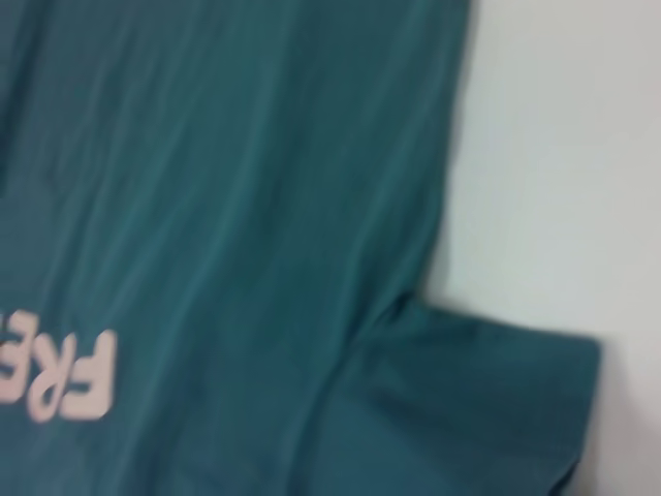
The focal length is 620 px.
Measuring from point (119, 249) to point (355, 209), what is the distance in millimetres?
156

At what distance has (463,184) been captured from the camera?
27.4cm

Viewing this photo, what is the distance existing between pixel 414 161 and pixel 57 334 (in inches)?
9.38

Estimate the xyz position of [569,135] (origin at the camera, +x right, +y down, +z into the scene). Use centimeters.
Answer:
(9.5, -4.7, 25.8)

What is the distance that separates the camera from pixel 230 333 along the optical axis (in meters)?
0.308

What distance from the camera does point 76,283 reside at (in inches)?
14.89

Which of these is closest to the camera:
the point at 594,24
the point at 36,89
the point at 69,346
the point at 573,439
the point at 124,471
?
the point at 573,439

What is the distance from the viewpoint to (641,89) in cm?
24.9

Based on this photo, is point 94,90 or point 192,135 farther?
point 94,90

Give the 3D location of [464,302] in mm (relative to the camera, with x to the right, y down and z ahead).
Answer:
(53, 21, 260)

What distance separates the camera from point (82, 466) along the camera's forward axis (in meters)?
0.334

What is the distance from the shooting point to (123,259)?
363 mm

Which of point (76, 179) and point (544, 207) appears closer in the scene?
point (544, 207)

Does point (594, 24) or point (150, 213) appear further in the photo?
point (150, 213)

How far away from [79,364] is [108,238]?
75 millimetres

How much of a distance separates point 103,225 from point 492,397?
0.253 m

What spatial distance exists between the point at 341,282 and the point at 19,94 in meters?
0.315

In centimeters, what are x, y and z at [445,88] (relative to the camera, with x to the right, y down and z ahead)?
(5.0, -7.5, 29.1)

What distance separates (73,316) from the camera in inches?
14.64

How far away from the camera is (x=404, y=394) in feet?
0.847

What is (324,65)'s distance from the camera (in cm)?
32.7

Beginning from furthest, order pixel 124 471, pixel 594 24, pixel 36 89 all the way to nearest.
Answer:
pixel 36 89
pixel 124 471
pixel 594 24
